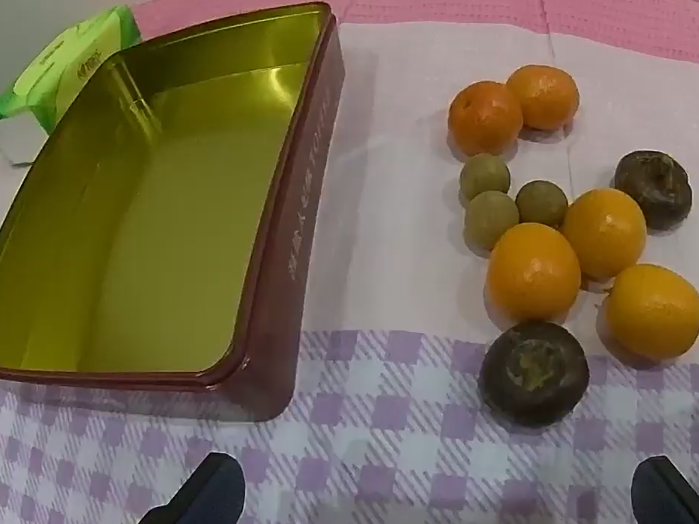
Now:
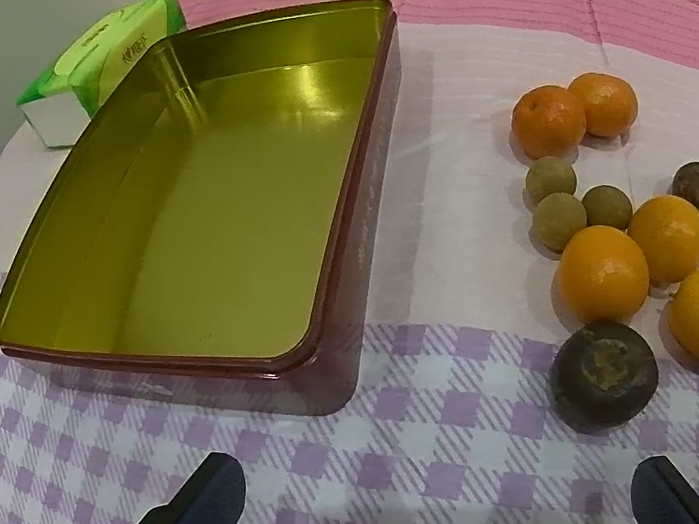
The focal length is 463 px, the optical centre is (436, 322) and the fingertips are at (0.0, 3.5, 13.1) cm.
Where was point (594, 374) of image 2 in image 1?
[519, 376]
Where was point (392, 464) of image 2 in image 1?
[327, 468]
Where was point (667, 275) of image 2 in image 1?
[602, 269]
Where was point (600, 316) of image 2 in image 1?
[530, 315]
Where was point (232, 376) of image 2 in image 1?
[178, 388]
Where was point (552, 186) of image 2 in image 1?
[483, 185]
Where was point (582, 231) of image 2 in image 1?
[511, 229]
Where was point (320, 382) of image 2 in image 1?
[256, 390]
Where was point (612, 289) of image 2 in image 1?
[540, 288]
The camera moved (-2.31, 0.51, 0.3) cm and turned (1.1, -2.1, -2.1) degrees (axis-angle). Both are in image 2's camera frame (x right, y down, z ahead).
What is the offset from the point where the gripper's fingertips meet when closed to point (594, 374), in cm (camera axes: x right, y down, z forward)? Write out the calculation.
Same point in image 1: (519, 376)
Lens distortion: too large to triangulate
Depth by eye ~ 17.1 cm
Right of the camera ~ 6.1 cm
Down from the camera ~ 2.0 cm
From the fingertips = (right, down, depth) - fingertips = (6.1, 2.0, 17.1) - (0.0, 3.5, 13.1) = (6.1, -1.5, 4.0) cm
Between the fingers? no
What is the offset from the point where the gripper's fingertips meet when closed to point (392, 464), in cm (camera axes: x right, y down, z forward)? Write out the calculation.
Same point in image 1: (327, 468)
Lens distortion: too large to triangulate
Depth by eye ~ 17.9 cm
Right of the camera ~ -1.7 cm
Down from the camera ~ 5.7 cm
From the fingertips = (right, down, depth) - fingertips = (-1.7, 5.7, 17.9) - (0.0, 3.5, 13.1) = (-1.7, 2.2, 4.8) cm
Between the fingers? no
